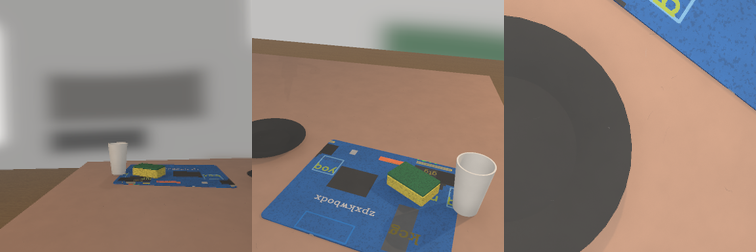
(1) Please report the distance between the lens and the spot at pixel x=736, y=171. Use centimeters.
Solution: 39.4 centimetres
(2) Estimate depth: the spot at pixel x=722, y=45. Use centimeters.
Solution: 38.6 centimetres
(3) How far is the spot at pixel x=590, y=33 from me, looking through this camera, in centimeters?
Solution: 35.9 centimetres
(4) Any idea how far the spot at pixel x=736, y=171 is from the spot at pixel x=722, y=45, in centimeters?
Solution: 11.8 centimetres
(5) What distance is there between the spot at pixel x=520, y=179 and the spot at pixel x=677, y=28, in centimeters?
Solution: 18.5 centimetres
(6) Are the camera and the spot at pixel x=677, y=28 separated by more than 67 centimetres? True or false?
Solution: False
